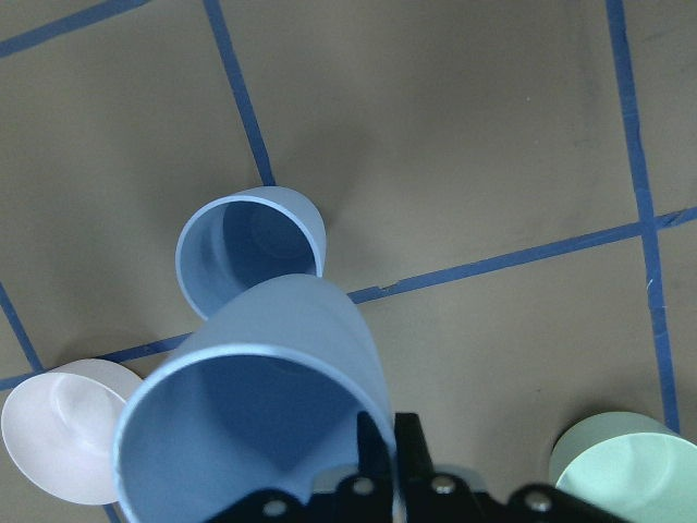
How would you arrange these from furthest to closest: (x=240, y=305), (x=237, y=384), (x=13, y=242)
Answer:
(x=13, y=242) → (x=237, y=384) → (x=240, y=305)

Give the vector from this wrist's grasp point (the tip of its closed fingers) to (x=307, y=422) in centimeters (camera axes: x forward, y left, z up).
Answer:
(4.7, 2.9, -0.8)

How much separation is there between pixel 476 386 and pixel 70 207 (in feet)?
1.10

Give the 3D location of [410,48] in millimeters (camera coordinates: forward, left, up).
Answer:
(325, -38, 137)

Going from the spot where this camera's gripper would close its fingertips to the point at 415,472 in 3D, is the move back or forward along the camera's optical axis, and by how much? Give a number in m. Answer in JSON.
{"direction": "back", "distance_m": 0.039}

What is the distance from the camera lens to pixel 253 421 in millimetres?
201

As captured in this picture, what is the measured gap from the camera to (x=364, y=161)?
0.35 metres

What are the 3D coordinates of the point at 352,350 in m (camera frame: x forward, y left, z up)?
(0.153, 0.000, -0.027)

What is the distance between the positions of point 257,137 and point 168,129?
2.49 inches

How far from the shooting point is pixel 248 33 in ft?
1.08

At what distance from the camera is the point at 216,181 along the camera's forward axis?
361 mm

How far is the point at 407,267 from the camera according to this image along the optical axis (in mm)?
368

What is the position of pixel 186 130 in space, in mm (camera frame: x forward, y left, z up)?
(352, 114, 91)

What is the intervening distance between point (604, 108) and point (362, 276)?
196 mm

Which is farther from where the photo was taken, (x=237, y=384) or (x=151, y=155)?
(x=151, y=155)

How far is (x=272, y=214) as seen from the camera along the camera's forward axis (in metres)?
0.36

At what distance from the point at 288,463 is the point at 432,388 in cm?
22.5

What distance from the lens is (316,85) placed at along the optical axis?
336mm

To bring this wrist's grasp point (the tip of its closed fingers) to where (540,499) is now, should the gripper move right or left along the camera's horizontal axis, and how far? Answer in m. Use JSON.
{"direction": "right", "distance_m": 0.027}

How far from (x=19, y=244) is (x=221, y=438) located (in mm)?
302

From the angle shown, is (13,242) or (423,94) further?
(13,242)

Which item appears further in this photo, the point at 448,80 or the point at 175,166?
the point at 175,166

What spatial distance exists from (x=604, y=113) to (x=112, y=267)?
366 mm

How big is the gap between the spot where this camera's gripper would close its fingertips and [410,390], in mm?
244

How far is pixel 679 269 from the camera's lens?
35.3 centimetres

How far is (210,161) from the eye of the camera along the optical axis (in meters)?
0.36

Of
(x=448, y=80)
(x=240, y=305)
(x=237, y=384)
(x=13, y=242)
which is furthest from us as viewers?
(x=13, y=242)
